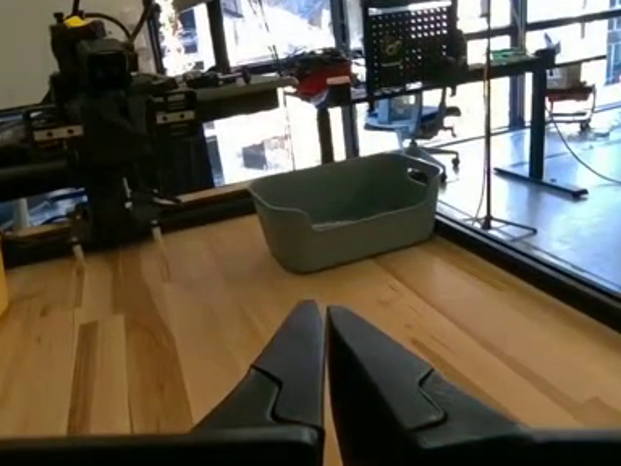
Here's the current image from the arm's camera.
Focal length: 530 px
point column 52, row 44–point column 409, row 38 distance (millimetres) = 2043
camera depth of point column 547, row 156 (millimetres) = 3755
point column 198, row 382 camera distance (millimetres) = 404
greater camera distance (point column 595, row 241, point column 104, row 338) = point column 595, row 241
